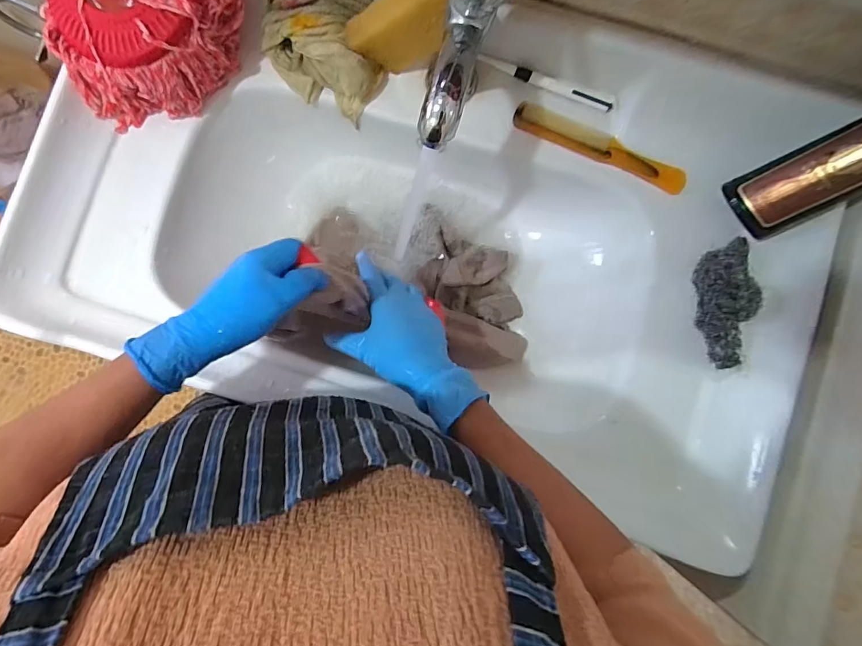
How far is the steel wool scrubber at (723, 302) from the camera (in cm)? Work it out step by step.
Edges: (726, 243), (734, 368)
Actual size ≈ 12.8 cm
Apparent size = √((734 - 726)² + (368 - 243)²) = 125 px
Focal length ≈ 440 px
Depth = focal length × actual size / apparent size = 440 × 12.8 / 125 = 45.1 cm
